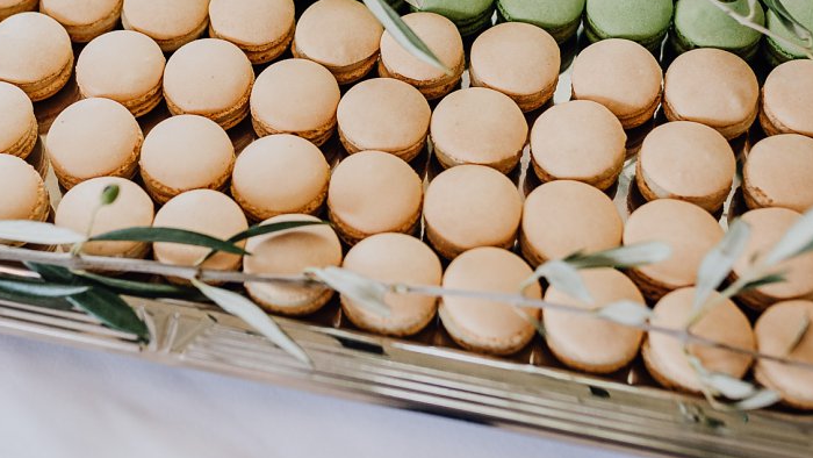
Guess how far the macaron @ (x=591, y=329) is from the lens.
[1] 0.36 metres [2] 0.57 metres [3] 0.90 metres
2
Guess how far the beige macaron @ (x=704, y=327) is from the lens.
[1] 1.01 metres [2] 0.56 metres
2
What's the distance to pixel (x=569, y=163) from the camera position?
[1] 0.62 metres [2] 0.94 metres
1
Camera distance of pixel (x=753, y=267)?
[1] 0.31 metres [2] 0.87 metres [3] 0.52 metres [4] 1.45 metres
3
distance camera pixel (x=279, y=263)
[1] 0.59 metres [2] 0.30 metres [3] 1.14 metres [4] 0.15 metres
1
